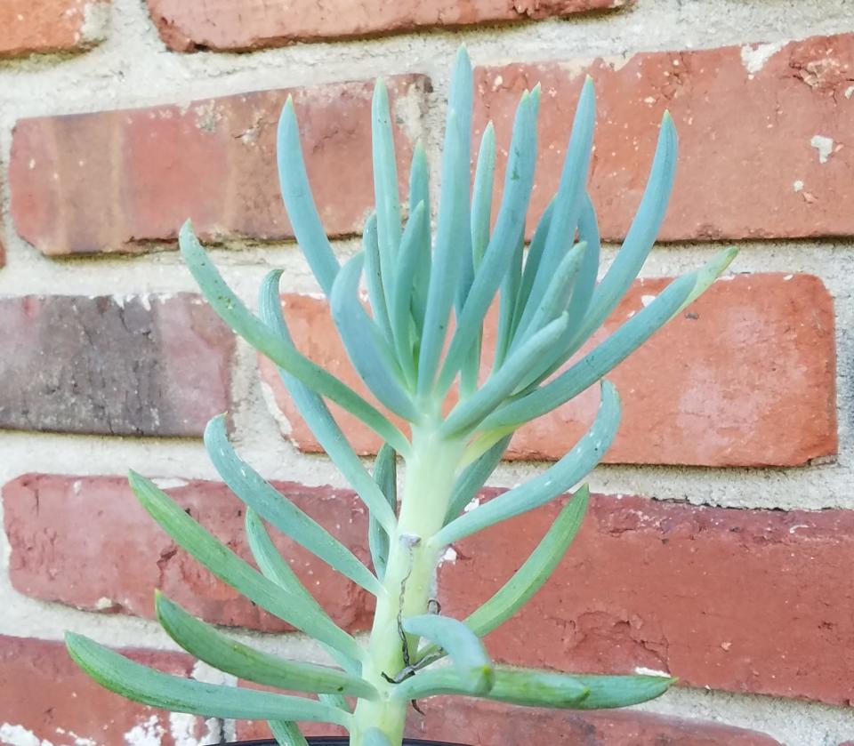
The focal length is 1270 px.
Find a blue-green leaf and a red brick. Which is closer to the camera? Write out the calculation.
Blue-green leaf: at (447, 225), depth: about 30.2 cm
Red brick: at (670, 381), depth: about 45.5 cm
Depths: 30.2 < 45.5
Closer to the camera: blue-green leaf
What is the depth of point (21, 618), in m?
0.546
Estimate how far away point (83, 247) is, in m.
0.524
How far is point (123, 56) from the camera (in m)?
0.517
